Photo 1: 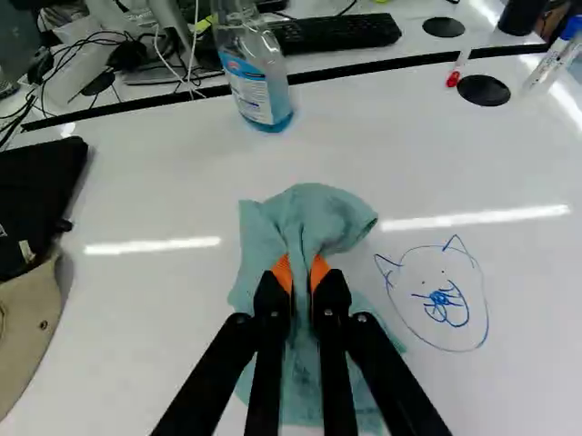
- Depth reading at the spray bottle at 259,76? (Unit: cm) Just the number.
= 30.7
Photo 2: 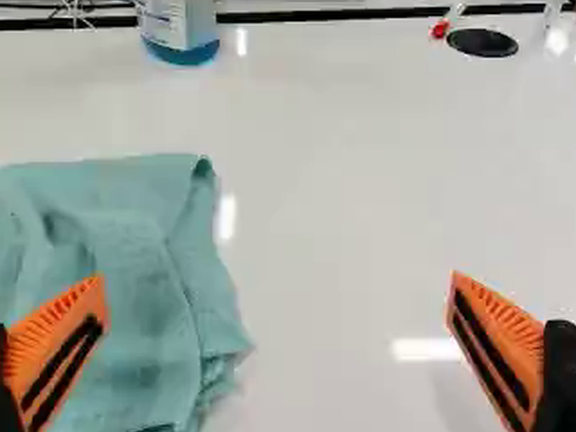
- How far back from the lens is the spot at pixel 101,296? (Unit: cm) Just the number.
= 17.7
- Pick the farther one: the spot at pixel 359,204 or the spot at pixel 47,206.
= spot at pixel 359,204
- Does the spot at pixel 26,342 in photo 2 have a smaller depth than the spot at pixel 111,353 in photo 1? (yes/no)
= yes
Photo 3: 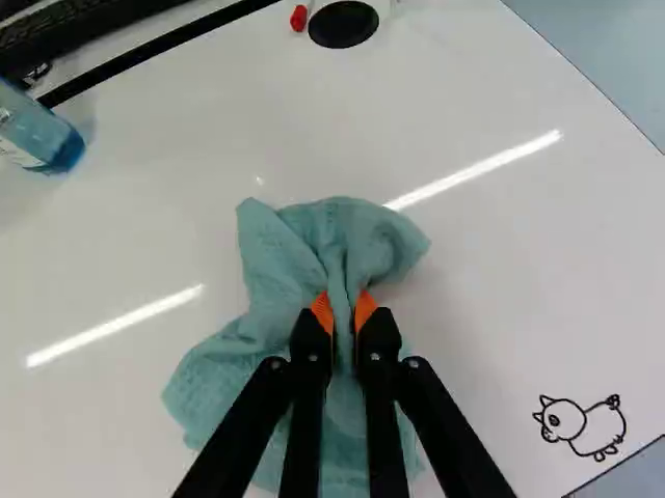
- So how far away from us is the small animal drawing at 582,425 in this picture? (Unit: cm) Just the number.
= 17.0
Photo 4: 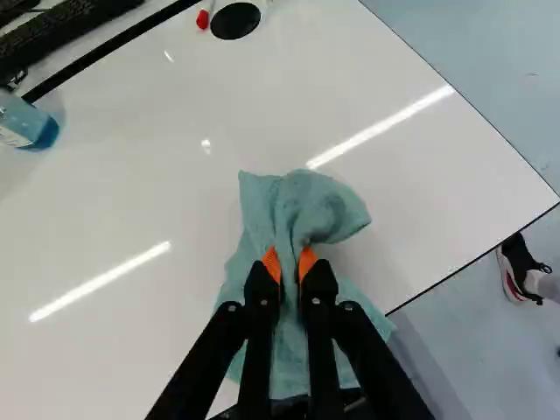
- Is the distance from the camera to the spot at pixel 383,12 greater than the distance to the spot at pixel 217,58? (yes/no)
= yes
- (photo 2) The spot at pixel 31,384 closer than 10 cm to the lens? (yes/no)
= no
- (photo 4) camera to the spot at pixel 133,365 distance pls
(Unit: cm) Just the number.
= 23.7
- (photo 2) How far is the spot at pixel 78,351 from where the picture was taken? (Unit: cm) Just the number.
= 15.7
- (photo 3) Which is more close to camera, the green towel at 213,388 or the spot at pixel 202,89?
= green towel at 213,388
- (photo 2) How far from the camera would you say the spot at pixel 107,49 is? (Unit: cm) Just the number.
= 53.7
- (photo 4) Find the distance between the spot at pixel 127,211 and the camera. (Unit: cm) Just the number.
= 28.9
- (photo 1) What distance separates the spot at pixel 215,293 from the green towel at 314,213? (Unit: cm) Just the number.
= 17.5
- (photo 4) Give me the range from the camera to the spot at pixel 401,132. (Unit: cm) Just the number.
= 27.3
